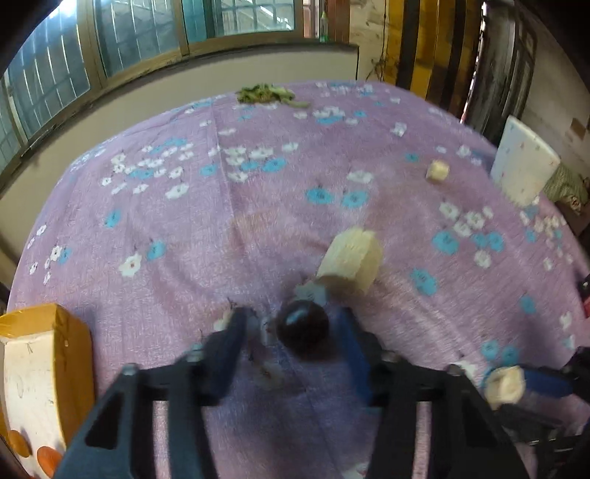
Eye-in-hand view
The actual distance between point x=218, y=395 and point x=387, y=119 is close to 16.1 inches.
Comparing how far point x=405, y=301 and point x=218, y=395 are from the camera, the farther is point x=405, y=301.
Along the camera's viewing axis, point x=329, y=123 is 11.1 inches out.
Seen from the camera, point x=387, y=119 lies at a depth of 12.0 inches.
